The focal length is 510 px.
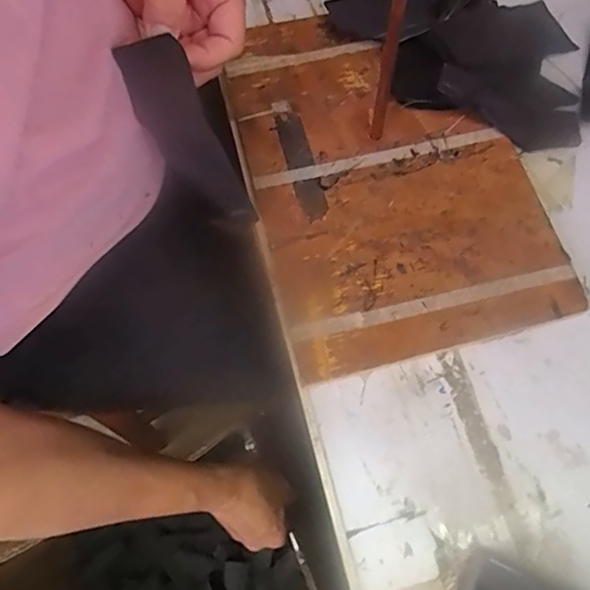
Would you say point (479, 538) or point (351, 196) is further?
point (351, 196)

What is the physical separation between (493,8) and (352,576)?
41.6 cm

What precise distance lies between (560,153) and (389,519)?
265 mm

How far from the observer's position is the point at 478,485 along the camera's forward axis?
10.82 inches

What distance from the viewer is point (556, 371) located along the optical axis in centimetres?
29.3

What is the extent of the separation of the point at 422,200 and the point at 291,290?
0.102m

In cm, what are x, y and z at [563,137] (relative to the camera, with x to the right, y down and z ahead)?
(18.9, -11.1, 33.8)

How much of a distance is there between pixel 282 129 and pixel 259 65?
0.060 metres

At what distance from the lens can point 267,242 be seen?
0.318 m

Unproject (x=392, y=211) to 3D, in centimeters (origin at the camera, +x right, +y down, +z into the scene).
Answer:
(6.3, -5.4, 31.9)

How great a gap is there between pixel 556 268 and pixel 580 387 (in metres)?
0.072

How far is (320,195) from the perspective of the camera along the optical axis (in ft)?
1.069

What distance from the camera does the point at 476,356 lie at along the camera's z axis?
295mm

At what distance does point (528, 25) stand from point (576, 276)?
229 millimetres

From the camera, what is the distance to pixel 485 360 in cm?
29.4

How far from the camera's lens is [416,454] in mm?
281

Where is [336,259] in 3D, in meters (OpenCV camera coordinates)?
(0.026, -0.022, 0.310)

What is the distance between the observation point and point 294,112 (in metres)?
0.349

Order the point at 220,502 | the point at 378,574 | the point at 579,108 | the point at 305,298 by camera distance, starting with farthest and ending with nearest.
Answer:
1. the point at 220,502
2. the point at 579,108
3. the point at 305,298
4. the point at 378,574

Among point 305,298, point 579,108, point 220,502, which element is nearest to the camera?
point 305,298

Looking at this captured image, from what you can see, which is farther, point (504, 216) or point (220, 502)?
point (220, 502)

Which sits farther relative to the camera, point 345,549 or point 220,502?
point 220,502

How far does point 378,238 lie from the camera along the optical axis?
0.312m
